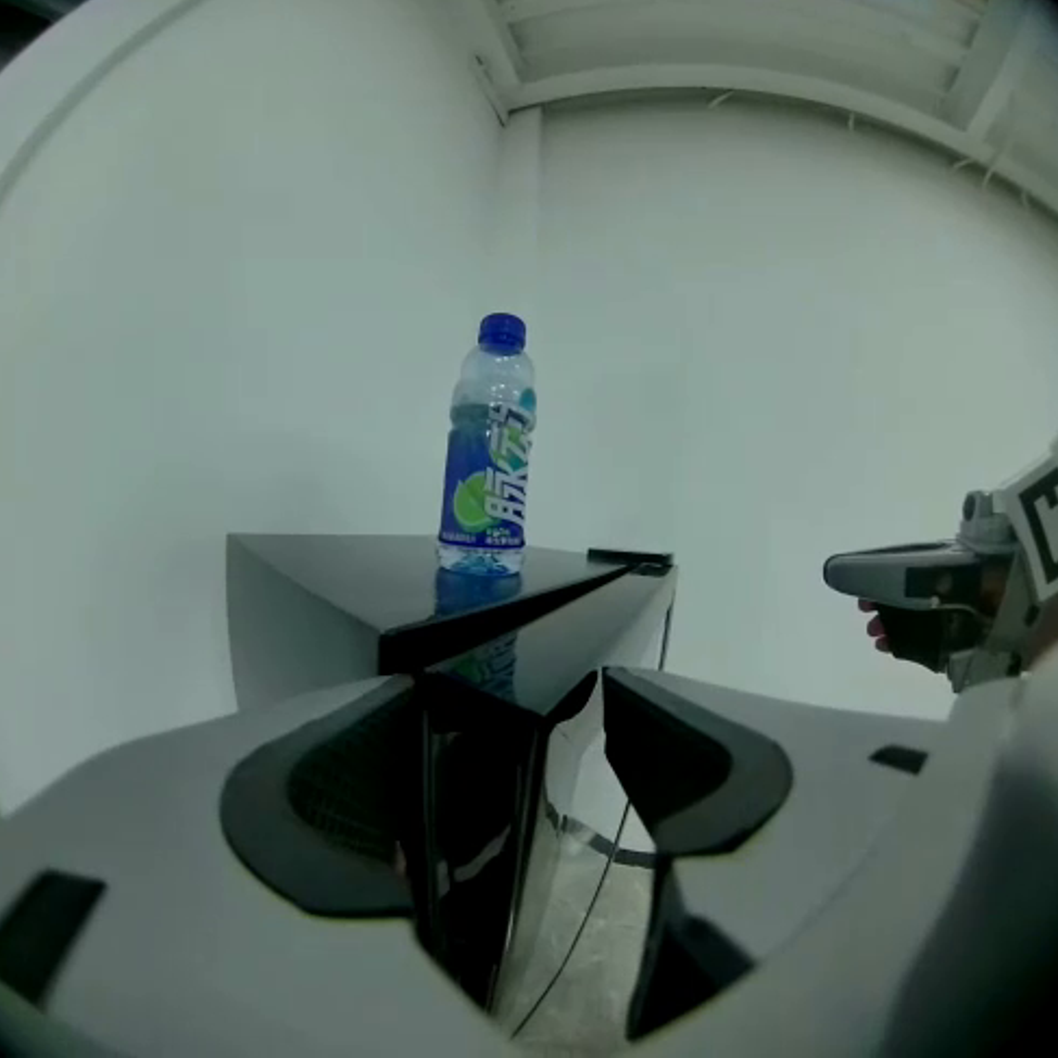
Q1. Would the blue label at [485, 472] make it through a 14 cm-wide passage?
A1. yes

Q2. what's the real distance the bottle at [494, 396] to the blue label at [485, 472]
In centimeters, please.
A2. Roughly 6 cm in a straight line.

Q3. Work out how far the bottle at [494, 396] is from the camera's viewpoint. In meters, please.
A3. I'd say 0.23 m.

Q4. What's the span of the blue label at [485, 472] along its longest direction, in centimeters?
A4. close to 10 cm

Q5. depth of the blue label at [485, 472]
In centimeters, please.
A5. 23 cm, roughly.

